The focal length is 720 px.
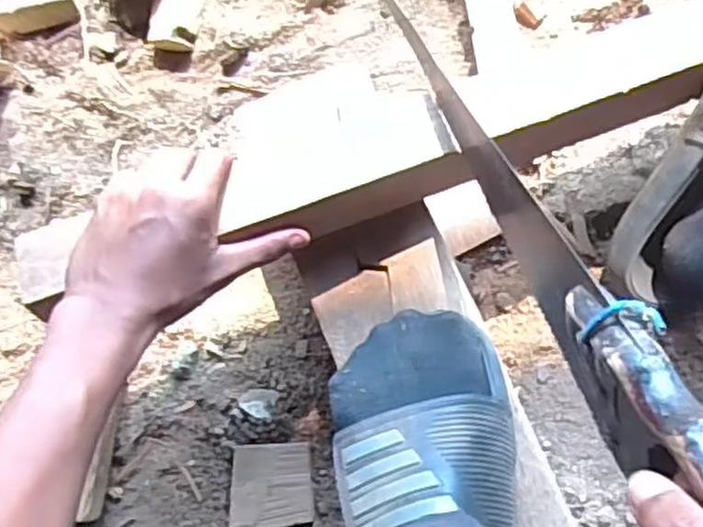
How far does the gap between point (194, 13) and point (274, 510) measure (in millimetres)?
406

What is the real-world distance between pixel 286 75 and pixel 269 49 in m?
0.03

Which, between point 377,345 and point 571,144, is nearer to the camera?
point 377,345

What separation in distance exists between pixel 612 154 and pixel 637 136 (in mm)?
24

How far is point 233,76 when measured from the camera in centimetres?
61.0

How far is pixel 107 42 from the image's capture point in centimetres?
62.3

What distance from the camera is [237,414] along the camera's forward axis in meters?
0.58

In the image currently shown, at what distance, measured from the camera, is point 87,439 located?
0.36 meters

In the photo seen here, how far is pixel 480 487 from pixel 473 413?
41 mm

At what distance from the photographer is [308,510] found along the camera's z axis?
1.845 feet

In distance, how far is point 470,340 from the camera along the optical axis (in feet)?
1.46

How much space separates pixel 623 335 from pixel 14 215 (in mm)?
523

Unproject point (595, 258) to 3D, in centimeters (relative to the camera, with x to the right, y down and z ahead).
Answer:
(18.9, -0.4, 55.3)

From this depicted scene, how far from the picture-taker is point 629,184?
55.1 centimetres

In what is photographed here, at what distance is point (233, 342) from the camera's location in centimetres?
59.3

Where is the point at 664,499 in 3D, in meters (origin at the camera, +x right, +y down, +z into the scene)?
(0.103, 0.078, 0.234)

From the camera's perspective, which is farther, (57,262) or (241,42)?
(241,42)

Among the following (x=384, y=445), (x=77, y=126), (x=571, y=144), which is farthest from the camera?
(x=77, y=126)

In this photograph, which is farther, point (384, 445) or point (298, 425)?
point (298, 425)

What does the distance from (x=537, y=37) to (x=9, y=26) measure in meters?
0.44

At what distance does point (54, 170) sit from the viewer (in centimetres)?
61.7

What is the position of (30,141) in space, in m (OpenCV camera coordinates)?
(-0.269, -0.102, 0.622)

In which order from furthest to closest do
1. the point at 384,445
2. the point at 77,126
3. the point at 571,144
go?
the point at 77,126 > the point at 571,144 > the point at 384,445
